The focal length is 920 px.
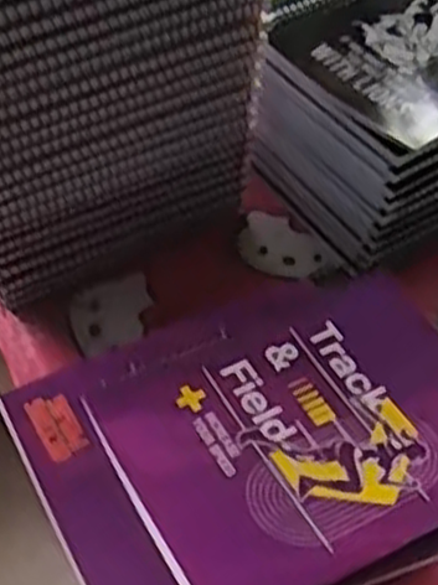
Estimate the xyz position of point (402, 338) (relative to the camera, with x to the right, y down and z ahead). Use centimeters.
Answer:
(10.4, 2.7, 53.1)

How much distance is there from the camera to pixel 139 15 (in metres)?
0.51

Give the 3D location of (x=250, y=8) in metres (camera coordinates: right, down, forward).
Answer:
(0.018, -0.169, 0.556)

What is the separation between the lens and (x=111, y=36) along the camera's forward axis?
0.50m

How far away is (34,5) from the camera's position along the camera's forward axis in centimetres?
46.6

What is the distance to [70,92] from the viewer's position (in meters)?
0.52

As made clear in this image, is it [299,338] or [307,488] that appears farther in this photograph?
[299,338]

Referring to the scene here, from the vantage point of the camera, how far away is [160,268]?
26.17 inches

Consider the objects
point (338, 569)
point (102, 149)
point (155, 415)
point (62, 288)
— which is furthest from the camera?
point (62, 288)

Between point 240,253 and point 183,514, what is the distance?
27.8 cm

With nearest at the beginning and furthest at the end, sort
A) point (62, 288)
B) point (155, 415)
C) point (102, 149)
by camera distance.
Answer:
1. point (155, 415)
2. point (102, 149)
3. point (62, 288)

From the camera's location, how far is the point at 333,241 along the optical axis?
0.64m

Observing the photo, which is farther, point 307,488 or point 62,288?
point 62,288

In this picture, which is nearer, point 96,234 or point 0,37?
point 0,37

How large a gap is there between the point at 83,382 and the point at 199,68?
0.678ft

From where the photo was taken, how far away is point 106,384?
1.614 ft

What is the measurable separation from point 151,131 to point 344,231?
150mm

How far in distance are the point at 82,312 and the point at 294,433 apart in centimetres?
20.7

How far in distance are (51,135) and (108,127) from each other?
0.124 ft

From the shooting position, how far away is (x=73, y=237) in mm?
604

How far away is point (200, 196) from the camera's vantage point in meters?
0.65

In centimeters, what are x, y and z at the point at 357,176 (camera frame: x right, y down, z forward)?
(9.0, -7.5, 61.2)

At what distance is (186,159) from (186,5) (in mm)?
111
